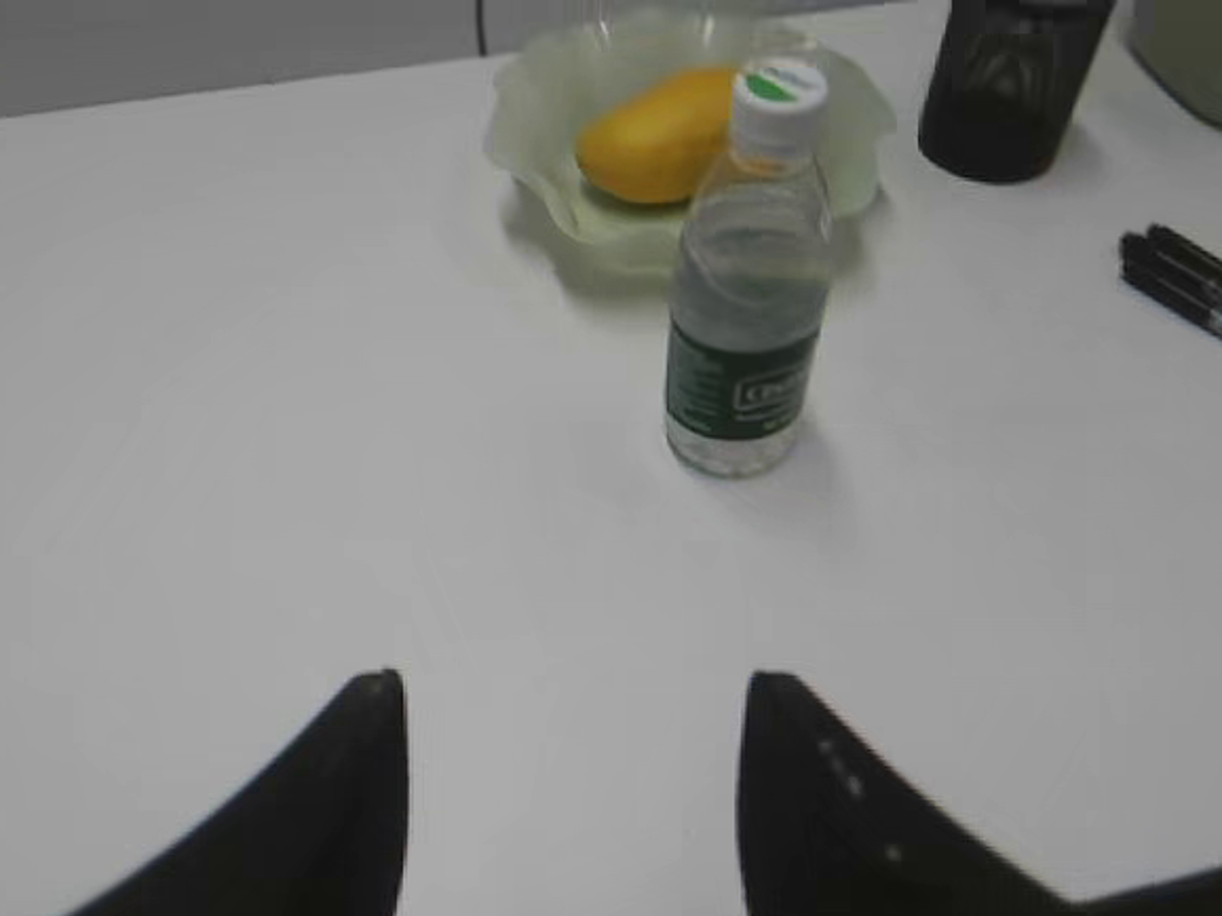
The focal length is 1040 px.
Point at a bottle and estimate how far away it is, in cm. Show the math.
Position in the image: (754, 264)
Edges: (681, 252), (828, 281)
Size in pixels = sqrt((828 - 681)^2 + (281 - 252)^2) = 150 px
Real size ≈ 5.4 cm
Depth = focal length * real size / size in pixels = 1040 * 5.4 / 150 = 37.4 cm
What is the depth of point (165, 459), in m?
0.456
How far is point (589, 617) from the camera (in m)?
0.398
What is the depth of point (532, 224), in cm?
56.0
